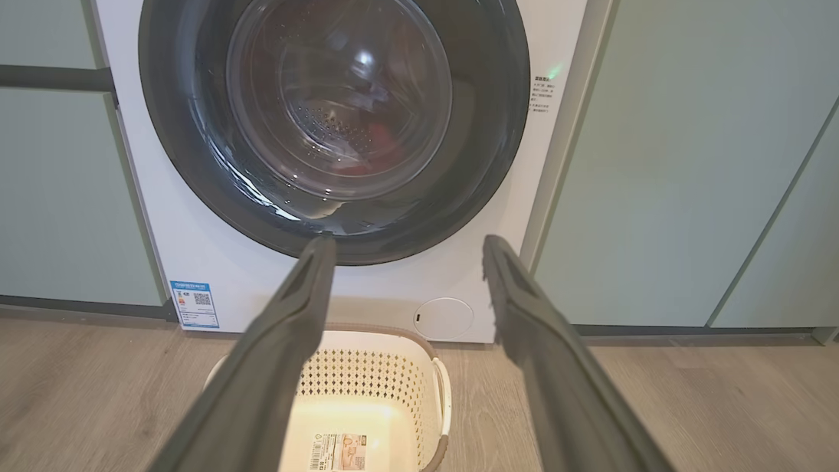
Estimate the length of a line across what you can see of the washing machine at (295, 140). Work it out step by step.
True span ≈ 59.9 cm
Edges: (125, 140), (548, 140)
Span in the image = 548 - 125 = 423 px
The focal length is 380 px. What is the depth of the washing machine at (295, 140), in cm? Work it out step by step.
Depth = focal length × true span / span in the image = 380 × 59.9 / 423 = 53.8 cm
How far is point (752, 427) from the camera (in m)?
0.653
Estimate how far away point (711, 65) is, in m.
0.511
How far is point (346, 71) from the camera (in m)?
0.510
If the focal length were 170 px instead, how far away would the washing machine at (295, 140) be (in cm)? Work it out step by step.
Depth = focal length × true span / span in the image = 170 × 59.9 / 423 = 24.1 cm
